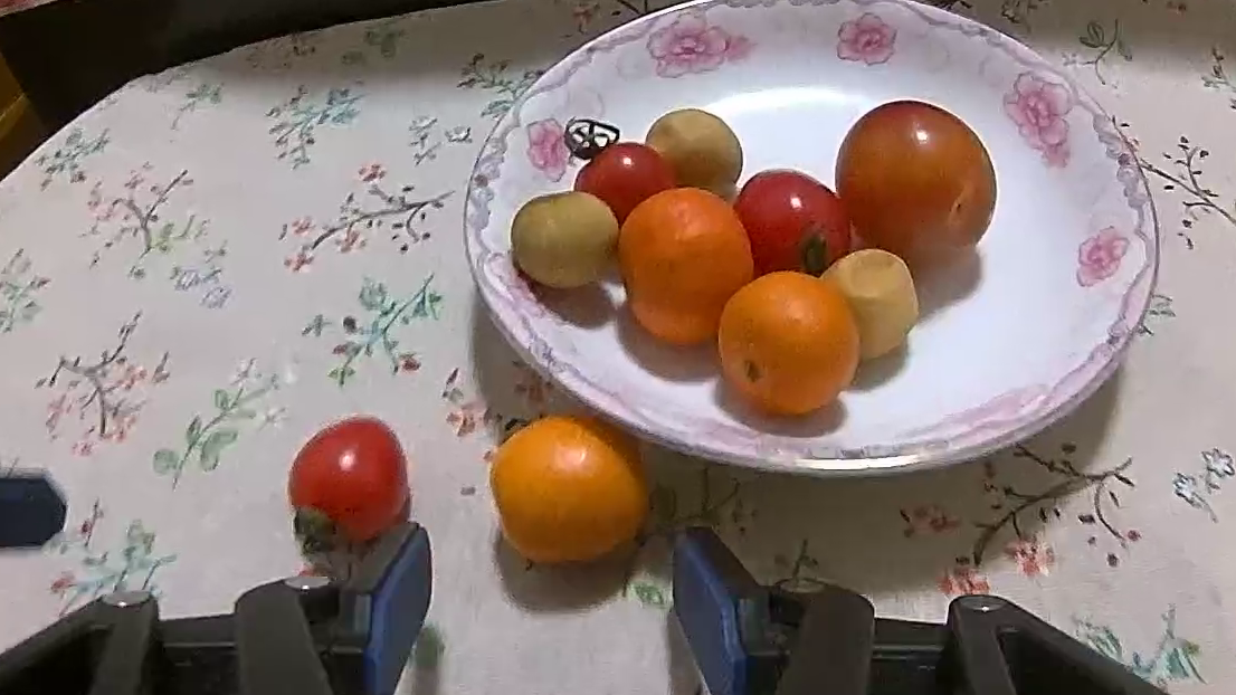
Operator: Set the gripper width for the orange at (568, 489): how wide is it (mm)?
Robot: 31 millimetres or so.
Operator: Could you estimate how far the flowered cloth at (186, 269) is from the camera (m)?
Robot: I'd say 0.276 metres.
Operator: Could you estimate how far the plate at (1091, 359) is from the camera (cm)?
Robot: Approximately 14.9 centimetres.
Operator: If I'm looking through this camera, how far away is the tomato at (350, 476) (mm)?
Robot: Approximately 183 millimetres.
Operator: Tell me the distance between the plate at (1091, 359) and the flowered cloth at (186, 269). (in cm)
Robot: My estimate is 27.6 centimetres.
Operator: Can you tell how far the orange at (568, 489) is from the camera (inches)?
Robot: It's roughly 6.5 inches from the lens.
